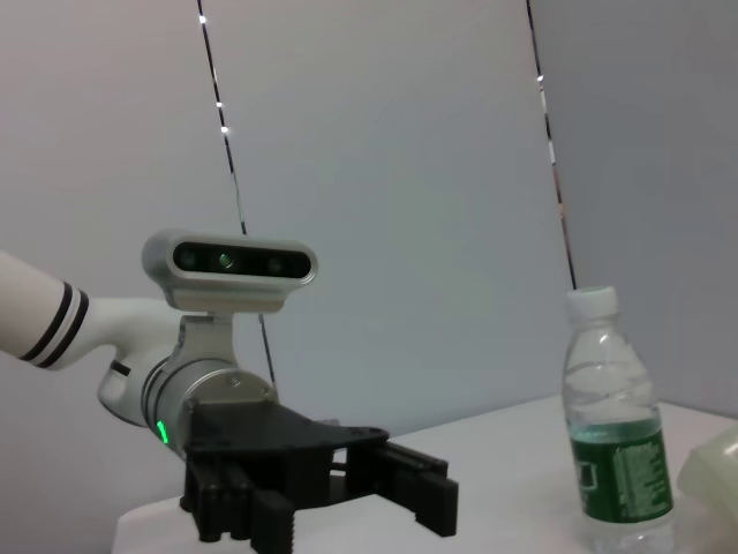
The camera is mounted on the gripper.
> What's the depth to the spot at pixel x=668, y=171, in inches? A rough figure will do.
approximately 29 inches
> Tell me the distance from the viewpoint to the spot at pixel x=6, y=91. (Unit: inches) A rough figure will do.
approximately 29 inches
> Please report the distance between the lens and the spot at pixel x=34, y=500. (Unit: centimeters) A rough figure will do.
approximately 75 centimeters
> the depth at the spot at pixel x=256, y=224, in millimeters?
approximately 823 millimeters
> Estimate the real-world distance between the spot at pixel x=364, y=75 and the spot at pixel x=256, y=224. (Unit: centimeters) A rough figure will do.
approximately 22 centimeters
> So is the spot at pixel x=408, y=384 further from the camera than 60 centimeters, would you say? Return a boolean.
true
